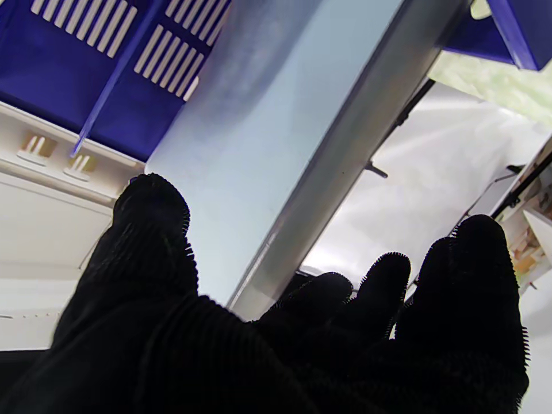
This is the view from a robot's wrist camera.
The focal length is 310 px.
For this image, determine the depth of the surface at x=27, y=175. around 23.1 inches
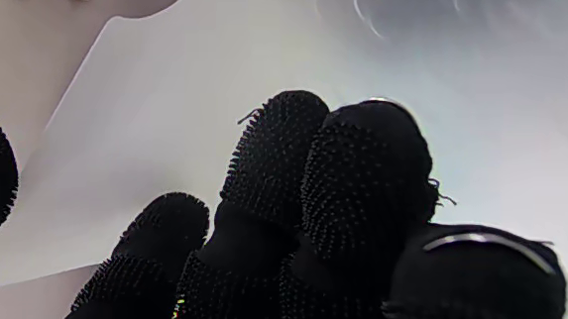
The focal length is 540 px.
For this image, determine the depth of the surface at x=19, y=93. around 24.1 inches
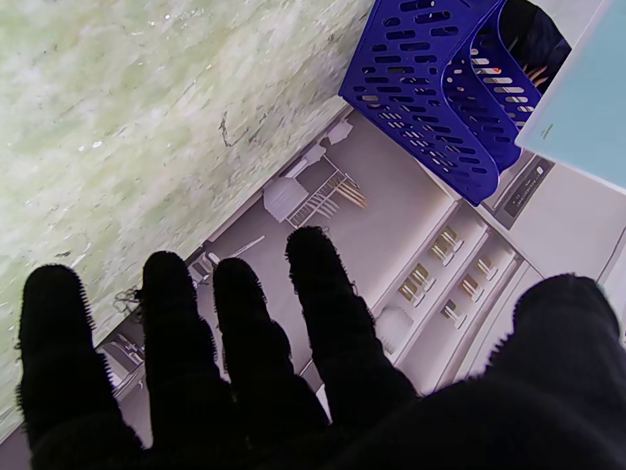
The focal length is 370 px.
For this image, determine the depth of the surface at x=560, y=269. around 41.9 inches
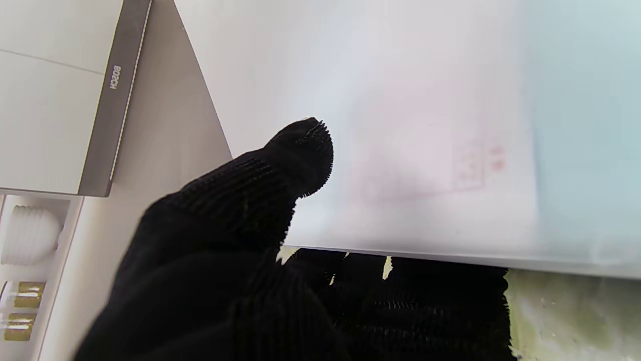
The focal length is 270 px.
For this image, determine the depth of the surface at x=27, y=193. around 18.3 inches
